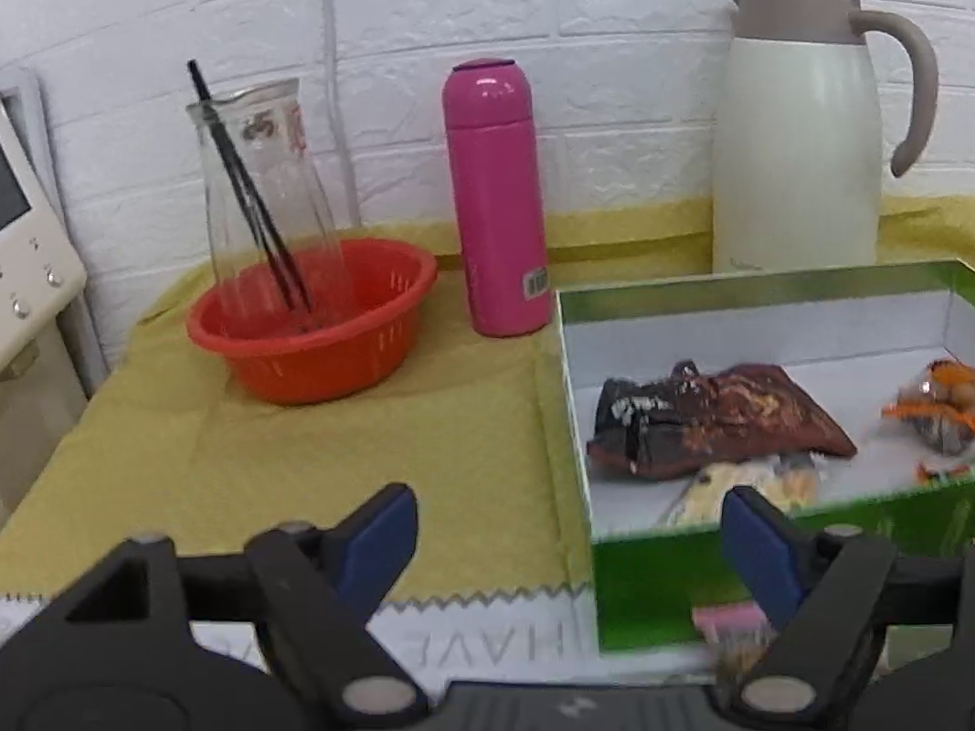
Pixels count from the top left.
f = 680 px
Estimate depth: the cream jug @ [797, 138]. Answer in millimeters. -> 441 millimeters
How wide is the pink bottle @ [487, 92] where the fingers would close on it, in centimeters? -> 6.0 centimeters
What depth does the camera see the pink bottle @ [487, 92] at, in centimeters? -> 43.3 centimeters
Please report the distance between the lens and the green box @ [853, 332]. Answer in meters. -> 0.434 meters
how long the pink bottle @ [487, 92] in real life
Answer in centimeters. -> 19.9 centimeters
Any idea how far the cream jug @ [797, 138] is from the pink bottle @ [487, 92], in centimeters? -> 21.3 centimeters
